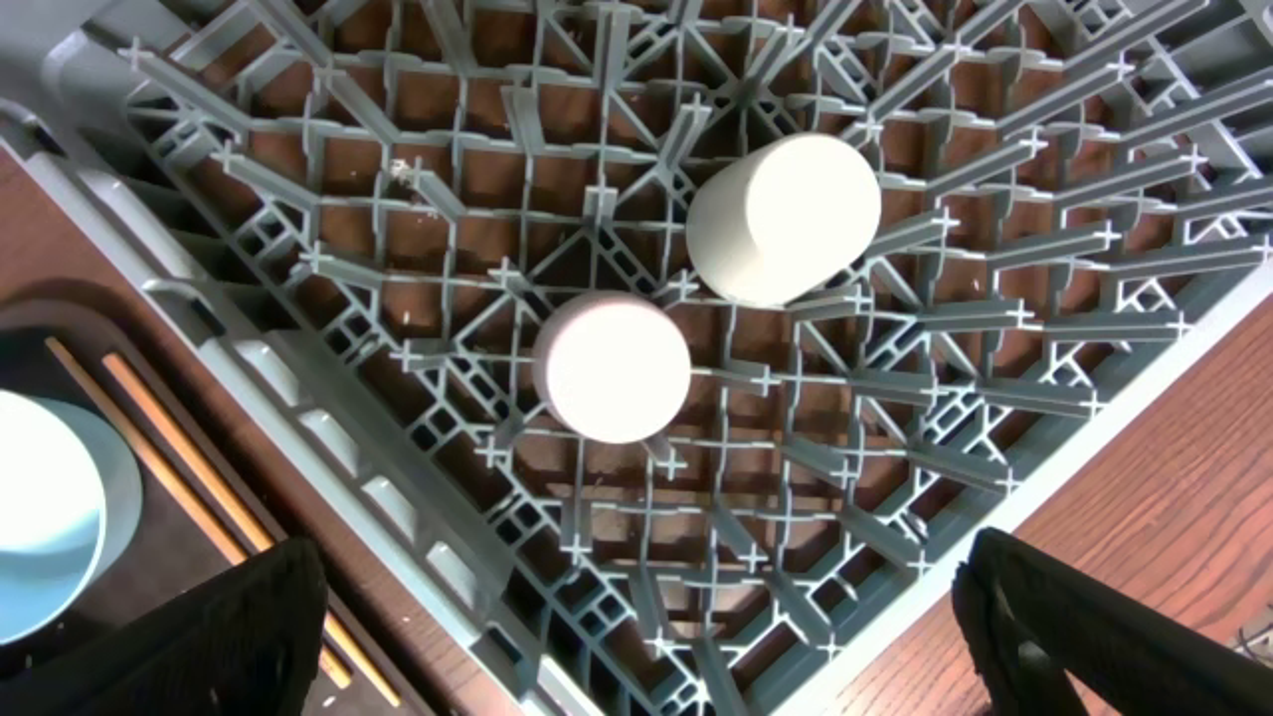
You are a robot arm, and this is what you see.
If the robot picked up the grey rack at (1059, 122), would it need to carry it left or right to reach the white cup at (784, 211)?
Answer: left
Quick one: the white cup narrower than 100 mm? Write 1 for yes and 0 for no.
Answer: 1
